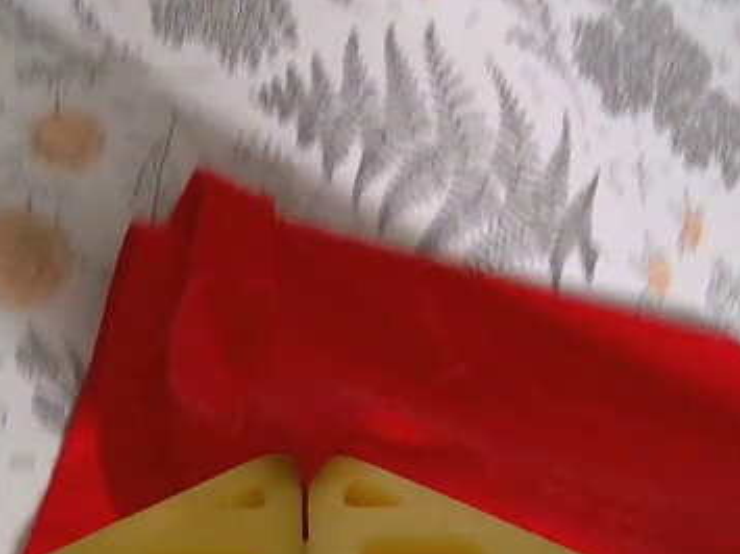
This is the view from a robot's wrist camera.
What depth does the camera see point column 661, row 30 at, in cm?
~39.7 cm.

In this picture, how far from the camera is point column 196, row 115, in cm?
~25.4 cm.

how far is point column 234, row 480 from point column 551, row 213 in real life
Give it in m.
~0.265 m.

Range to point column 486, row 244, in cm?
~30.9 cm.

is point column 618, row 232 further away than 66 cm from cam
Nope.

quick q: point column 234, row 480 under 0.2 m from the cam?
Yep.

